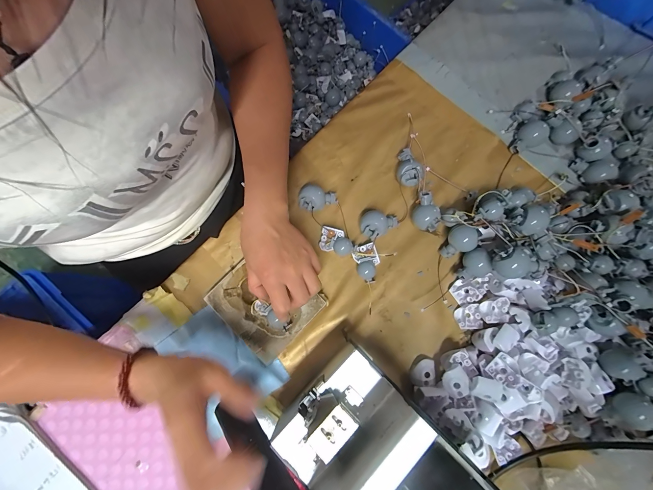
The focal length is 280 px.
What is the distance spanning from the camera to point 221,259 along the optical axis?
0.39 meters

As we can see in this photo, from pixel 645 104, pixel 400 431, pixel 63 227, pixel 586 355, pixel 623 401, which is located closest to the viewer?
pixel 63 227

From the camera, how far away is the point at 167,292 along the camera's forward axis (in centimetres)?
37.0

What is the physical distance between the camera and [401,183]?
400 millimetres

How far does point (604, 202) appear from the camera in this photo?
37.0 cm

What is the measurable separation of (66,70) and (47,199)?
0.244 feet

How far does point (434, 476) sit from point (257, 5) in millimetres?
502

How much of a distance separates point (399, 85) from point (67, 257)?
0.52 metres

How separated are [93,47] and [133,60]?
0.02 m

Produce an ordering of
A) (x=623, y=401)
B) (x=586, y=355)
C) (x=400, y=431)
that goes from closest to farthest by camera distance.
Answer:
(x=400, y=431)
(x=623, y=401)
(x=586, y=355)

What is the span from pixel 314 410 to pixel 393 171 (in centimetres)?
32.7

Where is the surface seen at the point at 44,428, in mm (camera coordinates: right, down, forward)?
(-341, 222, 339)

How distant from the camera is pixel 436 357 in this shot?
36.8 centimetres

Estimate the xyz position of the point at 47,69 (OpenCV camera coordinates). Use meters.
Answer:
(-0.152, -0.096, 0.152)

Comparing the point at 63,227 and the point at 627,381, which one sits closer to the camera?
the point at 63,227

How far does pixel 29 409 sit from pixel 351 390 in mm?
404

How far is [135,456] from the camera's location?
335 millimetres

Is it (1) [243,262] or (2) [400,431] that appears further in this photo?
(1) [243,262]

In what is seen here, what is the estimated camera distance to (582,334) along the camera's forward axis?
0.36 metres

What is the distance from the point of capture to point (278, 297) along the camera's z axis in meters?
0.29

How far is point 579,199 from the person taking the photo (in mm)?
400

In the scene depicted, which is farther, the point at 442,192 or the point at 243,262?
the point at 442,192

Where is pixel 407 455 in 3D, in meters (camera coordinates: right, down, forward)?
(0.062, 0.162, 0.216)
